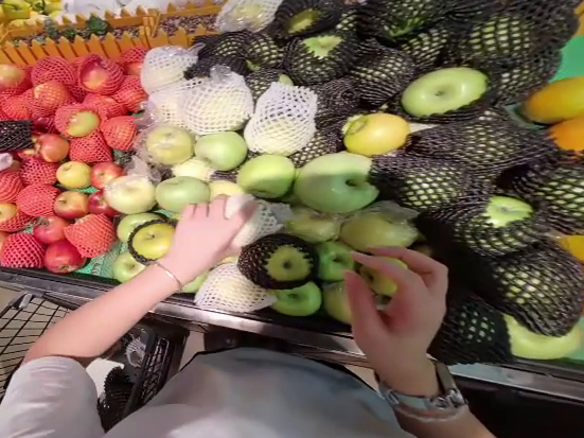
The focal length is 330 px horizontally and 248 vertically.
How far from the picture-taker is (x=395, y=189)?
49.4 centimetres

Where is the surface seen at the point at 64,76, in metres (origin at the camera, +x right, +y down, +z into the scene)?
(-0.420, -0.383, 0.545)

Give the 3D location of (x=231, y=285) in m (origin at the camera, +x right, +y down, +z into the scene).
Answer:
(-0.076, 0.118, 0.463)

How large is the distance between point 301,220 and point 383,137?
17.8cm

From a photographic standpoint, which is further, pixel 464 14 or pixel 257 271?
pixel 464 14

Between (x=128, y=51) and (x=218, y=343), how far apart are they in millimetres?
1326

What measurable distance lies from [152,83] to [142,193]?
26.9 cm

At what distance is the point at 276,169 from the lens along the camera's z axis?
0.491 metres

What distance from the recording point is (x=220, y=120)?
473 mm

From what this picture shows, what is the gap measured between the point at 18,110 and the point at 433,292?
77.9cm

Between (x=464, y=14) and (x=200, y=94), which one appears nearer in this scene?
(x=200, y=94)

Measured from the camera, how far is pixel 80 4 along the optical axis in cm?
63.8

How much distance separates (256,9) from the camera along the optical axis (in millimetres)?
535

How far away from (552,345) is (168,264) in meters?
0.433

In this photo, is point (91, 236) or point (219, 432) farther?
point (91, 236)

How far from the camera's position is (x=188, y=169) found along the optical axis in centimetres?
53.4

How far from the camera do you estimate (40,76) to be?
53.1 cm

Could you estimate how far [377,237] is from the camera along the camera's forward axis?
497mm

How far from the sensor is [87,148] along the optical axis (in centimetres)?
53.5

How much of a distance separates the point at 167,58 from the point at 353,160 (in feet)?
1.179

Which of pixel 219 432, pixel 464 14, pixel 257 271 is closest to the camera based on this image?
pixel 219 432

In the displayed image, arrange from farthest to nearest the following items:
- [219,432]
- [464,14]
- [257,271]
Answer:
[464,14]
[257,271]
[219,432]

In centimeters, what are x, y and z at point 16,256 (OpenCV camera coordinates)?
(-44.0, 8.9, 44.3)
